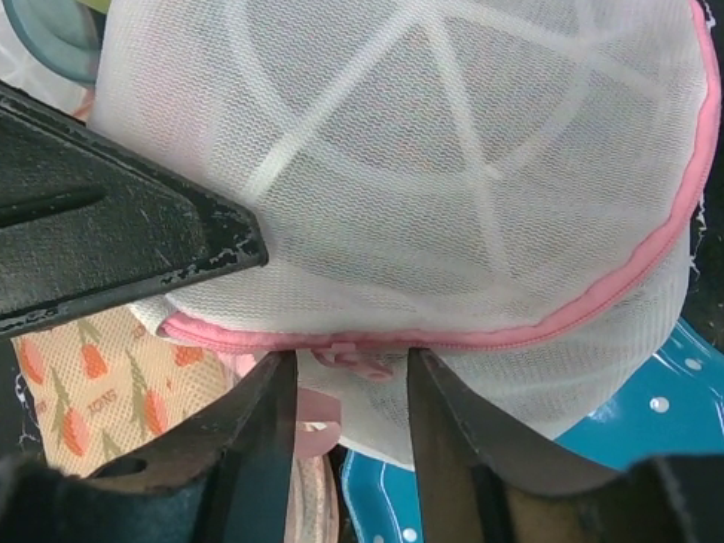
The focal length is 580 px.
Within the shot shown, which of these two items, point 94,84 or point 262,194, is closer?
point 262,194

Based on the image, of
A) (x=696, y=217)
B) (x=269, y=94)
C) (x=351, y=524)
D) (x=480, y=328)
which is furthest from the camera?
(x=351, y=524)

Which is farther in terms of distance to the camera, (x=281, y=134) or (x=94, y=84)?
(x=94, y=84)

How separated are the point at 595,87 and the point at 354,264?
7.4 cm

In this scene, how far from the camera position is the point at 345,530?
306mm

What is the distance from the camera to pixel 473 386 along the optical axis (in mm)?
162

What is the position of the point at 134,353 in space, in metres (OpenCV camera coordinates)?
(-0.127, 0.046, 0.322)

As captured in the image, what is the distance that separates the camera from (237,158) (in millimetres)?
128

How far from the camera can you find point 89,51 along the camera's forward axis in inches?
11.48

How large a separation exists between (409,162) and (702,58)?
89mm

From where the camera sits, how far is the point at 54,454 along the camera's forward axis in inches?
13.77

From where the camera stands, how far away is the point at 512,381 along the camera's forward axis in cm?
16.5

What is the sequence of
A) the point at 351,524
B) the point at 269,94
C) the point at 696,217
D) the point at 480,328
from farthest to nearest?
the point at 351,524
the point at 696,217
the point at 480,328
the point at 269,94

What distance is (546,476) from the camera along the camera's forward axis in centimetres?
7.0

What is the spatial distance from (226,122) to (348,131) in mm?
27

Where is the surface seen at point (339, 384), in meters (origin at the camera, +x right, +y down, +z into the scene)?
(-0.006, 0.030, 0.156)

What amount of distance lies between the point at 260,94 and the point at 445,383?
0.240 ft

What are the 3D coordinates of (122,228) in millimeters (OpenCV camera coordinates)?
(-49, -9, 120)

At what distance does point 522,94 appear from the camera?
13.9cm

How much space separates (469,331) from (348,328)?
32 millimetres

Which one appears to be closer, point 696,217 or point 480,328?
point 480,328

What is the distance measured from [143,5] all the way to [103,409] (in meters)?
0.265

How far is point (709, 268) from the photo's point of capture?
0.268 metres
